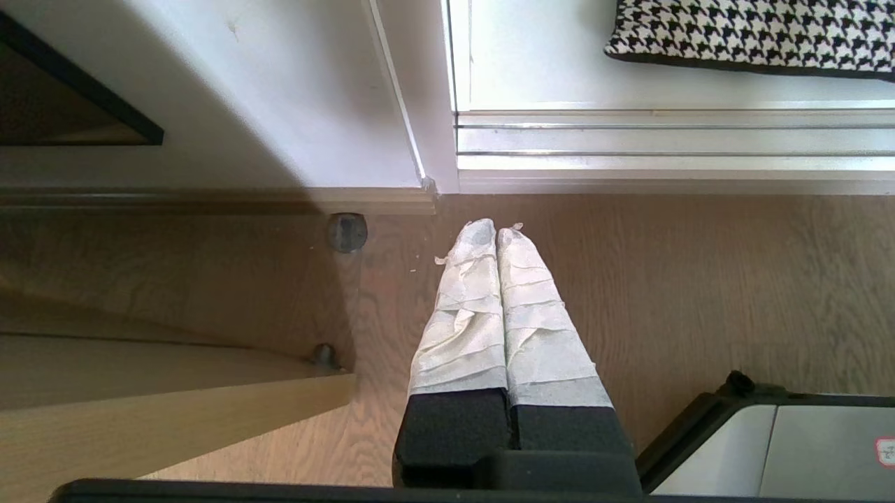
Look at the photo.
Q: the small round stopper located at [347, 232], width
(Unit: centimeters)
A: 5.9 centimeters wide.
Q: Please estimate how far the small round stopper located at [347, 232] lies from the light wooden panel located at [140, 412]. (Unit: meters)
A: About 0.473 meters apart.
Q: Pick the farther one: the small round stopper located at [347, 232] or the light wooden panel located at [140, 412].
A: The more distant is the small round stopper.
